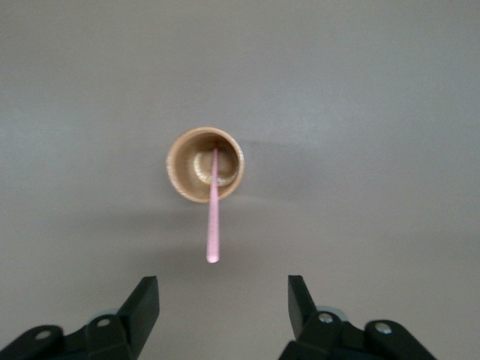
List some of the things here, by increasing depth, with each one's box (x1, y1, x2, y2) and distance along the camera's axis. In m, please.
pink spoon: [206, 147, 220, 263]; 0.242 m
beige cup: [166, 128, 244, 202]; 0.413 m

